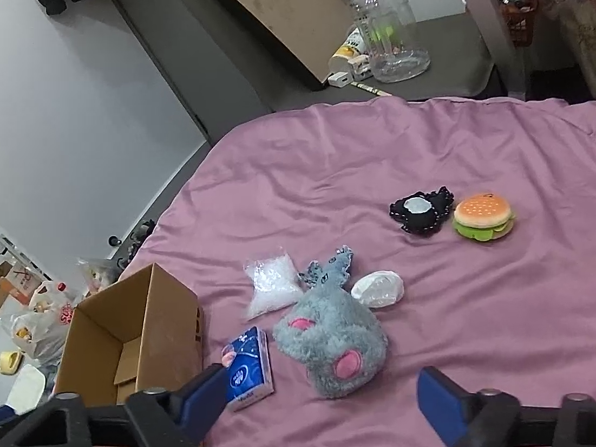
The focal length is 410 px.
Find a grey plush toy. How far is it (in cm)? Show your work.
Position in the image: (331, 333)
Edge pixels: (278, 347), (369, 310)
Apparent size = sqrt((369 - 278)^2 + (347 - 310)^2) = 98 px
Physical size: about 7.7 cm
Depth = focal length * physical size / apparent size = 410 * 7.7 / 98 = 32.2 cm
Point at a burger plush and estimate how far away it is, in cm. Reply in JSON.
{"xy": [484, 215], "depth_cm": 34.5}
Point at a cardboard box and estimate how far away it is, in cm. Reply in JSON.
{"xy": [129, 336], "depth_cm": 49.9}
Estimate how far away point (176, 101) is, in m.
1.597
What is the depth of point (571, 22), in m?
0.562
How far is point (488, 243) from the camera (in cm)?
35.9
